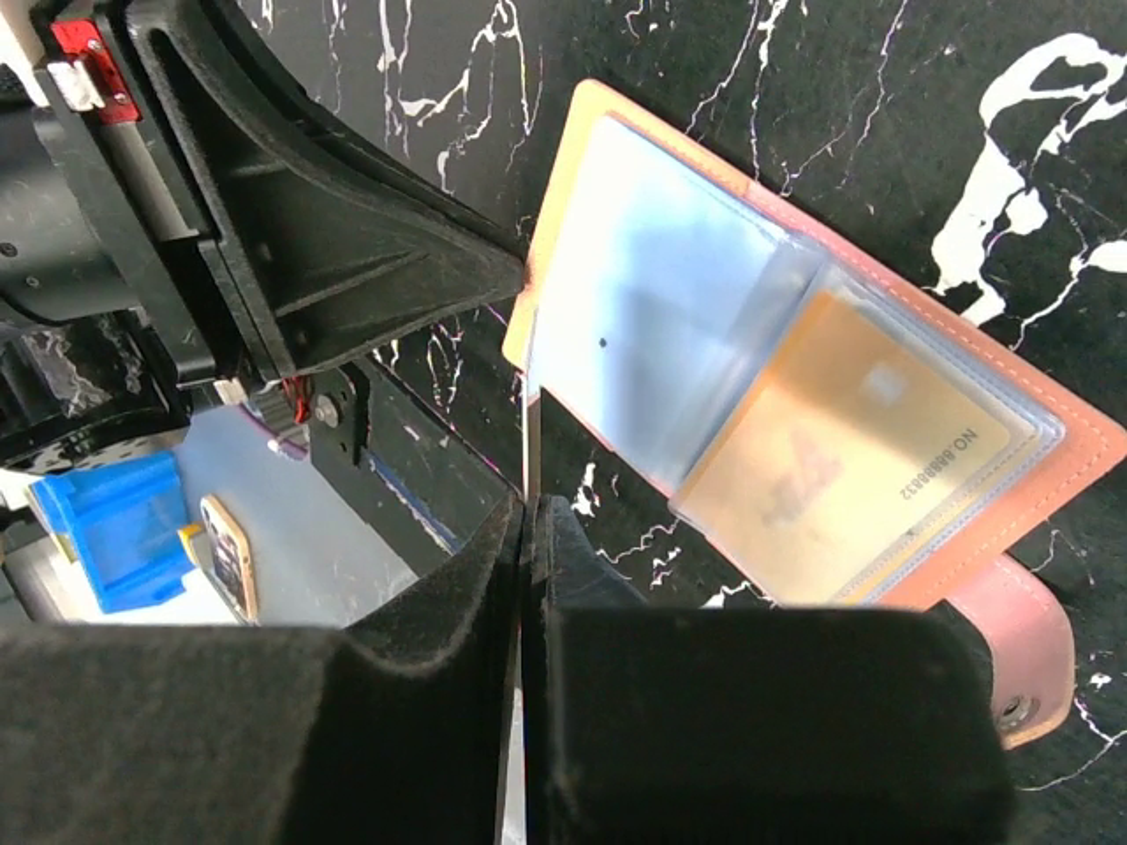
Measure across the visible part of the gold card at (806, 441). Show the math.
True size ≈ 5.4 cm
Opposite edges: (748, 391), (912, 531)
Size in the image = √((912 - 748)² + (531 - 391)²) = 216 px
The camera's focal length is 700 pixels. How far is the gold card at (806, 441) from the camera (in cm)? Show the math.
Distance = focal length · true size / size in the image = 700 · 5.4 / 216 = 17.5 cm
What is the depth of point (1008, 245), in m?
0.143
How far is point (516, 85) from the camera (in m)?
0.217
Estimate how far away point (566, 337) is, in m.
0.232
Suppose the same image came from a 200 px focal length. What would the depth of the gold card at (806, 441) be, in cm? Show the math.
Distance = focal length · true size / size in the image = 200 · 5.4 / 216 = 5.0 cm
